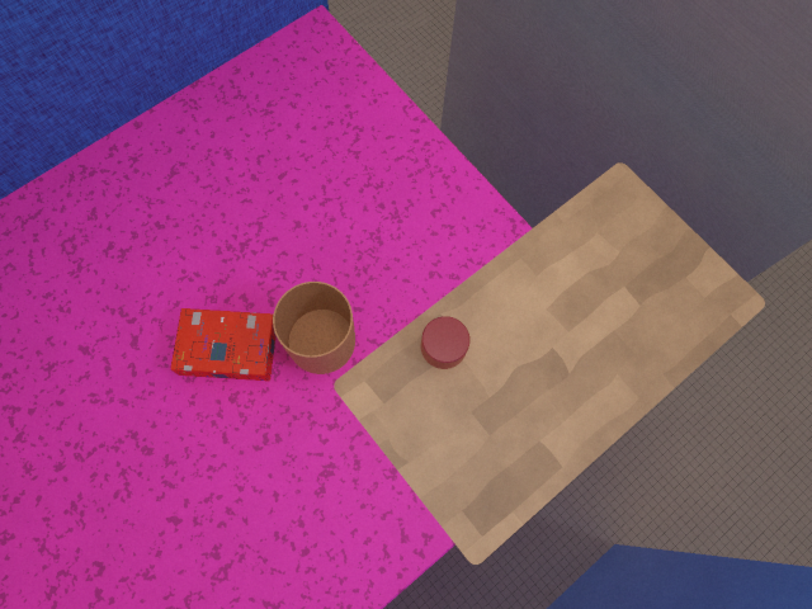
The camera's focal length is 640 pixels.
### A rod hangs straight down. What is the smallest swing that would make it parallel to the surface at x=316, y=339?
90°

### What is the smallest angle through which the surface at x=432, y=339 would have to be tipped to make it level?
0°

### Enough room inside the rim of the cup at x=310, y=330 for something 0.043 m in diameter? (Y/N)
Y

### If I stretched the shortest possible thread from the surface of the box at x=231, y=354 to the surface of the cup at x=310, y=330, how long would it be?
0.014 m

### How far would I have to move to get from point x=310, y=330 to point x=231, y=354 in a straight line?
0.101 m

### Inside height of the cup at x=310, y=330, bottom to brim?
0.092 m

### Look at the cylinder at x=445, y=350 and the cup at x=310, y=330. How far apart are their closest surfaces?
0.081 m

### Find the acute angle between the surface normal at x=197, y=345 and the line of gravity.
0°

